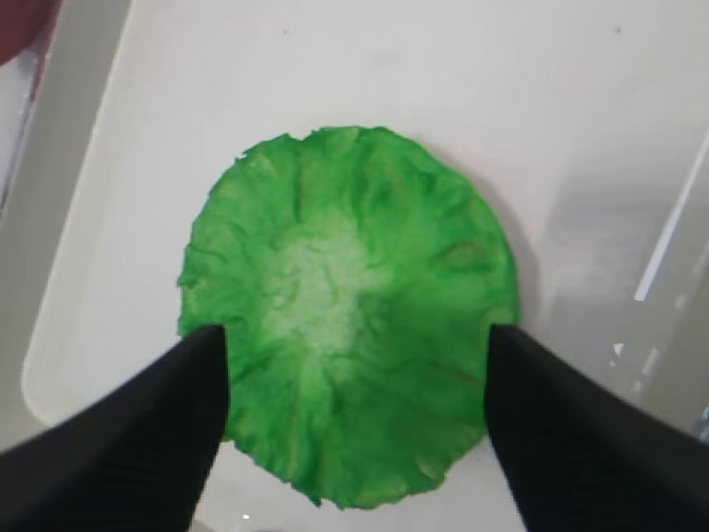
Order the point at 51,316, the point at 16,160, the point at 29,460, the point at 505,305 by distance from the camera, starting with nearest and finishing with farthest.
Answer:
the point at 29,460 → the point at 505,305 → the point at 16,160 → the point at 51,316

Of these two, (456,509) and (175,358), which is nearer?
(175,358)

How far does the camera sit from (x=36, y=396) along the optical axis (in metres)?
0.247

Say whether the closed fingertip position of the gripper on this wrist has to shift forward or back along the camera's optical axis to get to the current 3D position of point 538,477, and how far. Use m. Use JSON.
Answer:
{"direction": "back", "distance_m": 0.029}

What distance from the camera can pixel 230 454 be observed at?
0.723ft

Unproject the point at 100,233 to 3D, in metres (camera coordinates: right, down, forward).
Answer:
(-0.109, -0.007, 0.230)

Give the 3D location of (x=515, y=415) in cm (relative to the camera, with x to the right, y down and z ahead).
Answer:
(3.0, 3.2, 10.3)

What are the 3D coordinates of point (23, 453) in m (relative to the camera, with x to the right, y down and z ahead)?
(-0.043, 0.026, 0.070)

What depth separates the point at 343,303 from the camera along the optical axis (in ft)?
0.584

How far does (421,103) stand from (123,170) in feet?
0.413

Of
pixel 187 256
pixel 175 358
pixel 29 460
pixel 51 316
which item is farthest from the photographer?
pixel 51 316

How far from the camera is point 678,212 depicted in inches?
6.59

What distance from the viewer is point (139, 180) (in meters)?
0.223

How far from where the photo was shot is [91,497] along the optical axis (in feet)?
0.206

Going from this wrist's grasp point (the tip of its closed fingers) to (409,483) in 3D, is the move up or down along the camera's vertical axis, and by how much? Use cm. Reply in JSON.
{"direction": "down", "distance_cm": 4.7}

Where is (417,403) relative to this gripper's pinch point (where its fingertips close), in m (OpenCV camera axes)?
(0.019, 0.023, 0.047)

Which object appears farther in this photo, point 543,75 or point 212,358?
point 543,75

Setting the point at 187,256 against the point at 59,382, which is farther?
the point at 59,382

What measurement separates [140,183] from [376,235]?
0.360 ft

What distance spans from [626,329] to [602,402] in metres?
0.100

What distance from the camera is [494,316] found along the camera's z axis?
16.3 cm

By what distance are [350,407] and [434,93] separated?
0.109 m

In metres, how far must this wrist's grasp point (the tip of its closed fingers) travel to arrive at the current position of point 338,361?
0.058

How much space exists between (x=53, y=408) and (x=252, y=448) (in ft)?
0.392

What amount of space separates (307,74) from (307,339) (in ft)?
0.315

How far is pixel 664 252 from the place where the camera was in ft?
0.555

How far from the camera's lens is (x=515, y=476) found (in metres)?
0.105
